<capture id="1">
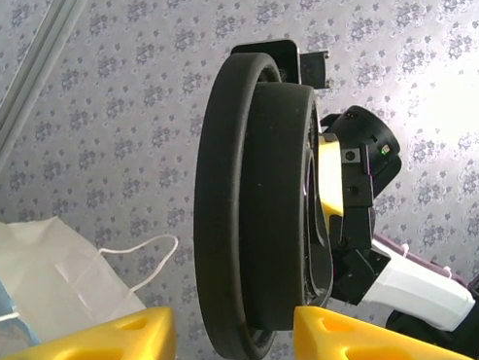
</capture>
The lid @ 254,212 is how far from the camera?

around 0.086 m

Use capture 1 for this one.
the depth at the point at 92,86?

around 0.805 m

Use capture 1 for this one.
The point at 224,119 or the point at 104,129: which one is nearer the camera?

the point at 224,119

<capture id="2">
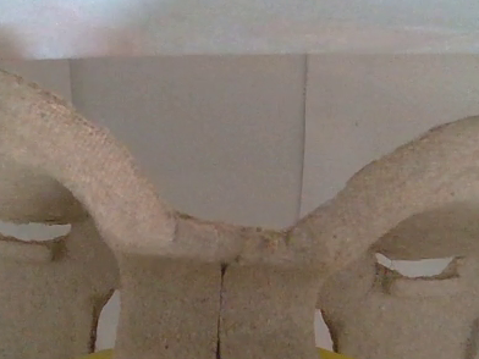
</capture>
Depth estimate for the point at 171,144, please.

around 0.150 m

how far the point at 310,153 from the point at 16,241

around 0.093 m

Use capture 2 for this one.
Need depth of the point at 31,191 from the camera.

around 0.084 m

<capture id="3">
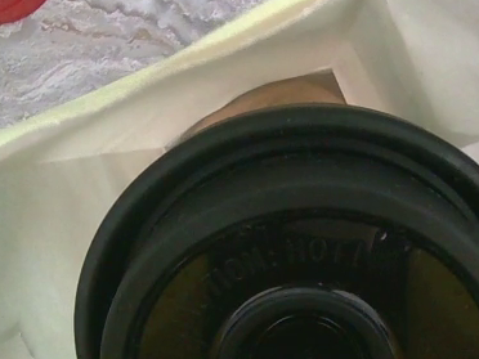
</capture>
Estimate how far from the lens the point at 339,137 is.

around 0.083 m

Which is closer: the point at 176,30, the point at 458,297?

the point at 458,297

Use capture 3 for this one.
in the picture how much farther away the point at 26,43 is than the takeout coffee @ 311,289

around 0.274 m

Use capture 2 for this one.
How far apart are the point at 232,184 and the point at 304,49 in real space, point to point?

around 0.047 m

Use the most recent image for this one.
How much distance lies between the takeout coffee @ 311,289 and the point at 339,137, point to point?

around 0.026 m

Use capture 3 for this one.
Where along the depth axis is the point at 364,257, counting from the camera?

around 0.074 m

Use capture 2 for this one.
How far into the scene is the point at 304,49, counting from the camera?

around 0.147 m

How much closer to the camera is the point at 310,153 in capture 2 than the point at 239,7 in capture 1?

0.609 m

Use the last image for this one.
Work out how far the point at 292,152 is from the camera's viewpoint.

around 0.083 m

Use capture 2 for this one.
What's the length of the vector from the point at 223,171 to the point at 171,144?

around 0.019 m

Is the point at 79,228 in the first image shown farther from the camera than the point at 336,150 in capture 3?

yes

